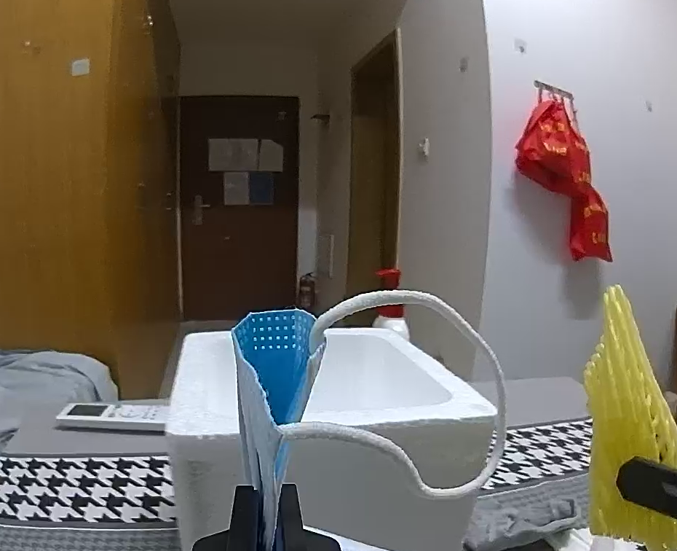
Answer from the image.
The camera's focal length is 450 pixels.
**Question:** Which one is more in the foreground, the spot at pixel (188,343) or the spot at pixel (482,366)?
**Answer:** The spot at pixel (188,343) is the nearer one.

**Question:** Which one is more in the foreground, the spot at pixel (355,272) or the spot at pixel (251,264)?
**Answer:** The spot at pixel (355,272) is the nearer one.

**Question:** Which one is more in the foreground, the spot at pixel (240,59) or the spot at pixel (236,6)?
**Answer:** The spot at pixel (236,6) is the nearer one.

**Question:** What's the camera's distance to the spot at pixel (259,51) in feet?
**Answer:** The spot at pixel (259,51) sits about 12.2ft away.

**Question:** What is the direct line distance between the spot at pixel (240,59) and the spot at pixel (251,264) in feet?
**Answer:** I get 6.3ft.

